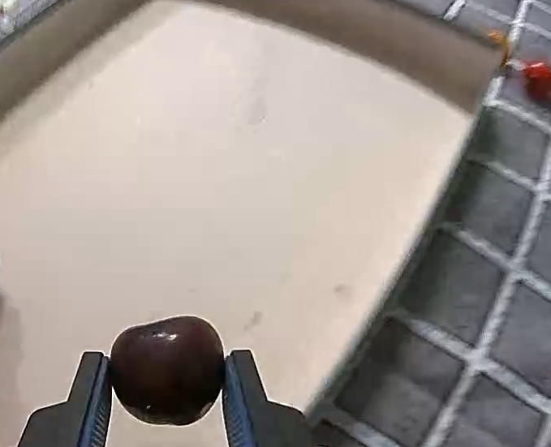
**Question:** Please compute the straight-line distance between pixel column 388, row 258 and the dark red plum seen at column 168, row 370.
**Answer:** About 9.9 centimetres.

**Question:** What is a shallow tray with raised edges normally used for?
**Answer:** It is normally used for holding or carrying things and keeping them together.

**Question:** From the camera, how far is pixel column 134, row 340?
**Answer:** 11.3 centimetres from the camera.

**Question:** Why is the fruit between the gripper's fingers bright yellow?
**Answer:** It isn't yellow; the fruit is a very dark red, almost brown.

**Question:** How far away from the viewer does the dark red plum seen at column 168, row 370 sit?
**Answer:** Looks like 11.0 centimetres.

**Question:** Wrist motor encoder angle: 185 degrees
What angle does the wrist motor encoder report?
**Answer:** 185 degrees

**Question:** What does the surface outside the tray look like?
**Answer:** It is dark grey with a grid of lighter lines, like tiles or a checked cloth.

